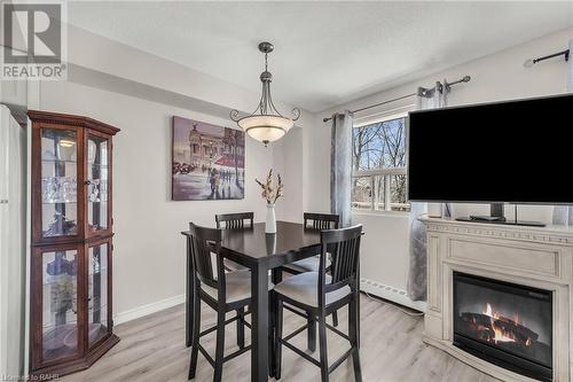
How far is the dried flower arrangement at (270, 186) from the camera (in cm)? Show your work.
Edges: (256, 178), (273, 204)
Actual size: about 25.6 cm
Size in pixels = sqrt((273 - 256)^2 + (204 - 178)^2) = 31 px
Focal length: about 250 px
Distance = focal length * actual size / size in pixels = 250 * 25.6 / 31 = 206.5 cm
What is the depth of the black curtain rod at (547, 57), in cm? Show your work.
Edges: (524, 66), (570, 53)
Actual size: about 36.6 cm
Size in pixels = sqrt((570 - 524)^2 + (66 - 53)^2) = 48 px
Distance = focal length * actual size / size in pixels = 250 * 36.6 / 48 = 190.6 cm
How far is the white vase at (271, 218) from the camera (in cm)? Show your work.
Edges: (270, 203), (270, 233)
Actual size: about 25.8 cm
Size in pixels = 233 - 203 = 30 px
Distance = focal length * actual size / size in pixels = 250 * 25.8 / 30 = 215.0 cm
